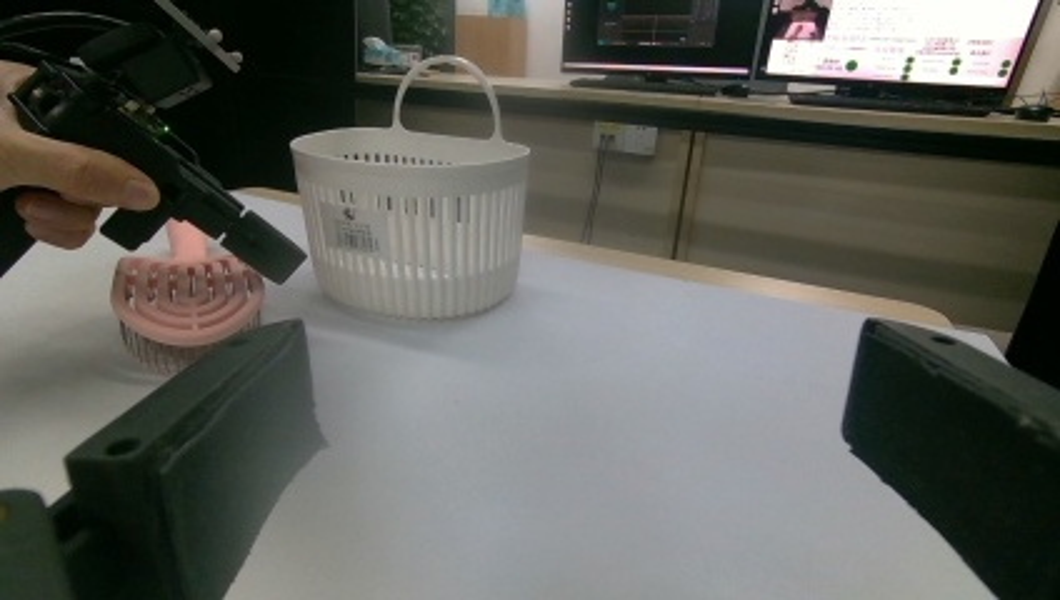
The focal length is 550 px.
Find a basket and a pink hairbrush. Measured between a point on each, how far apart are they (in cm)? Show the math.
Basket: at (413, 196), depth ≈ 30.8 cm
Pink hairbrush: at (186, 296), depth ≈ 29.3 cm
Offset in the image plane ≈ 13.3 cm
Depth offset = 30.8 - 29.3 = 1.5 cm
Straight-line distance = √(offset in the image plane² + depth offset²) = √(13.3² + 1.5²) = 13.4 cm
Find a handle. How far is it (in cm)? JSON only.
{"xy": [473, 68], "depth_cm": 37.9}
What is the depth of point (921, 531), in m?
0.205
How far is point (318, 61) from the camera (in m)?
1.304
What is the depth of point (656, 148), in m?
1.449
